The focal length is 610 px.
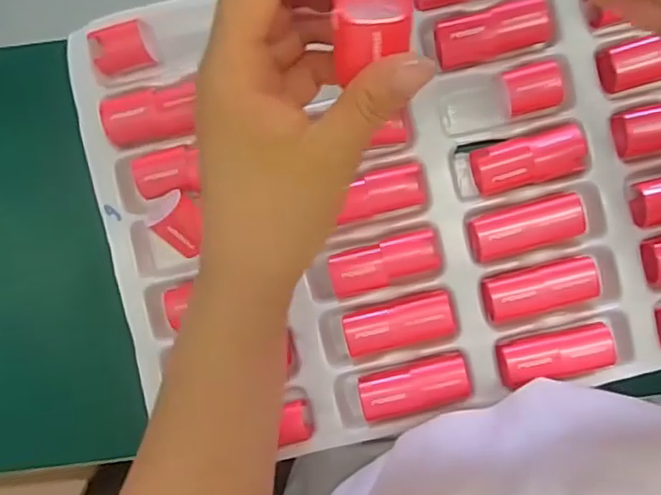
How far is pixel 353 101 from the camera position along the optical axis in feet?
0.769

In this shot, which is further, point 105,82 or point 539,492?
point 105,82

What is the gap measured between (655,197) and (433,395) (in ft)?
0.642

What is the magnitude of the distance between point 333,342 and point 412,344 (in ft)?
0.193

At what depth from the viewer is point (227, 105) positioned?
0.232m

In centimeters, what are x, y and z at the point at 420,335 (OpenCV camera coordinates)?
(6.1, 5.8, 39.9)

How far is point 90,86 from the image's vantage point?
1.423 feet

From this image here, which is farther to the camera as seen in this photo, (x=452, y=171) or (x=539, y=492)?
(x=452, y=171)

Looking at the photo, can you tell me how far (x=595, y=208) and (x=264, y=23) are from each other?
0.275 meters

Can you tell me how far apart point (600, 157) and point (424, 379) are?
0.190 metres

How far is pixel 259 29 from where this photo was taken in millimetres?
225

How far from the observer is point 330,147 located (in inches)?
9.39

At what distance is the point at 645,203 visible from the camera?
38.5 cm

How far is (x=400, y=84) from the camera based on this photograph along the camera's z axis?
0.224 metres

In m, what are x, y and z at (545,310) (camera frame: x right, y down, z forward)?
(0.145, 0.042, 0.396)

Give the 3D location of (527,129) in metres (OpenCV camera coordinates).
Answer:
(0.130, -0.077, 0.394)

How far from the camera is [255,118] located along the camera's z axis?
232 millimetres

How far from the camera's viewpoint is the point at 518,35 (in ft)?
1.307

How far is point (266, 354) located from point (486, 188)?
20.0 centimetres

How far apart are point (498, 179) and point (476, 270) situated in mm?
62
